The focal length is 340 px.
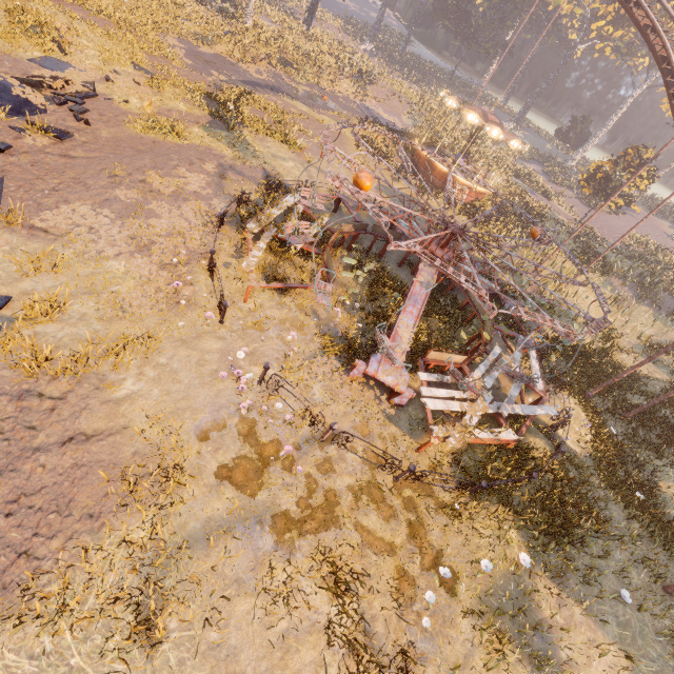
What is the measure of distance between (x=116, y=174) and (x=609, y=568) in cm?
1733

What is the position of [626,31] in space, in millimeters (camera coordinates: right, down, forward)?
(40532, -42894, 47250)

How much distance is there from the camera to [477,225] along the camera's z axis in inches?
938

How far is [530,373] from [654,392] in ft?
23.9

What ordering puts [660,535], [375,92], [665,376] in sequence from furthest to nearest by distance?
[375,92], [665,376], [660,535]

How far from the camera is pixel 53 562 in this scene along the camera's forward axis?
4969 mm

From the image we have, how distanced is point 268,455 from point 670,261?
43.4m

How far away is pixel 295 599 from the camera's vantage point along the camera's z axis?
5422 mm

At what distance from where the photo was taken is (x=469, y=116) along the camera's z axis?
23.4m

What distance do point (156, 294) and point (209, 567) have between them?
6.14m

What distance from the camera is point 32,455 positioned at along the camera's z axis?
5.57 meters

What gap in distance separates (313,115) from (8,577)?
28299mm

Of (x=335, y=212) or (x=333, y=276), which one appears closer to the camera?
(x=333, y=276)

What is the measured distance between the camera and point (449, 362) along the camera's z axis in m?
10.6

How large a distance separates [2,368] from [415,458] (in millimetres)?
8922

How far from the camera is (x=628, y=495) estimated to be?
10742 millimetres

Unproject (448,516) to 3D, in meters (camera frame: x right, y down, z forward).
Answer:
(2.58, 4.18, 7.84)

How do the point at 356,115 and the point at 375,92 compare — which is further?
the point at 375,92

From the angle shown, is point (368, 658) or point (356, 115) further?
point (356, 115)

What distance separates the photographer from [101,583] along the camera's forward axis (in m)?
5.01

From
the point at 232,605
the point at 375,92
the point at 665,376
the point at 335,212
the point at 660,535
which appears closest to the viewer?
the point at 232,605

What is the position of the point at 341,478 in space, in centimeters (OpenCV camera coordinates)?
(10, 309, 736)

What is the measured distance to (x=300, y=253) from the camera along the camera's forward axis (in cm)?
1229
